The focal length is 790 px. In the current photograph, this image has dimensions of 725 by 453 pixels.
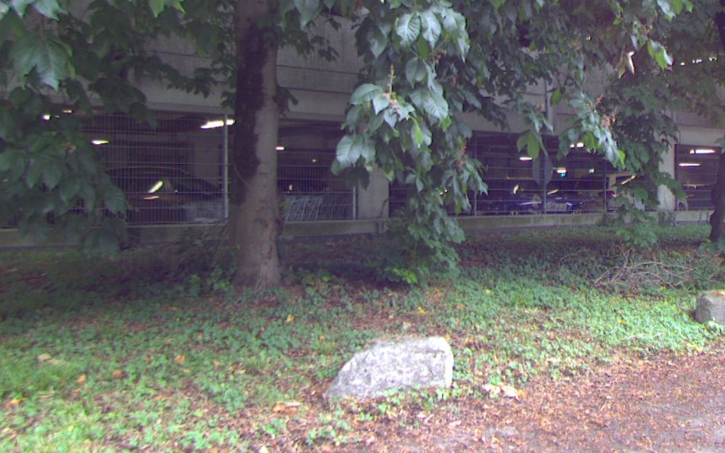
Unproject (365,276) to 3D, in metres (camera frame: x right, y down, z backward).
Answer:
(0.05, 0.49, -8.19)

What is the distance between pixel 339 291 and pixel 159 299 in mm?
1590

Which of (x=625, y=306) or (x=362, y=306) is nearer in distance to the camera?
(x=362, y=306)

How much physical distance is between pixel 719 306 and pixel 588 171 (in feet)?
30.0

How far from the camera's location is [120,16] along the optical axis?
193 inches

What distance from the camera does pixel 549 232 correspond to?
46.3 feet

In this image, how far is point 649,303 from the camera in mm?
7883

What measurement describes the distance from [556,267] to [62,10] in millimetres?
7468

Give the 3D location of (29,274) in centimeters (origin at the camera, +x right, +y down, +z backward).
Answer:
(-307, 42, -796)

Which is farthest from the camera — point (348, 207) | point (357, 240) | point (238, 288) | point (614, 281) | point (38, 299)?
point (348, 207)

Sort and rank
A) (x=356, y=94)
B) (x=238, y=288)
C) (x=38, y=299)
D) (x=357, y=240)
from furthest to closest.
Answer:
1. (x=357, y=240)
2. (x=238, y=288)
3. (x=38, y=299)
4. (x=356, y=94)

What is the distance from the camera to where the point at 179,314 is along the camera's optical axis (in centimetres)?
635

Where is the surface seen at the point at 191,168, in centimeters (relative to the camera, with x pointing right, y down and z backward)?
(-237, -81, -1159)

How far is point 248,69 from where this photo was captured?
7.20 metres

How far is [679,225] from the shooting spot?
52.8 ft

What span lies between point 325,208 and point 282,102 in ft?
18.5

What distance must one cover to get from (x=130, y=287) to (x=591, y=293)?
4.54 metres

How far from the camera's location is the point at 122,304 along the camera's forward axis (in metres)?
6.56

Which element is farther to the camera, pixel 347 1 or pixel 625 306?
pixel 625 306

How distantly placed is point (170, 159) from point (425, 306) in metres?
5.62

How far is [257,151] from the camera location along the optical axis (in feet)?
23.7

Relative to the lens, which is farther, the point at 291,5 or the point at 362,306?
the point at 362,306

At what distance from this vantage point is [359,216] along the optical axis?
42.9 ft
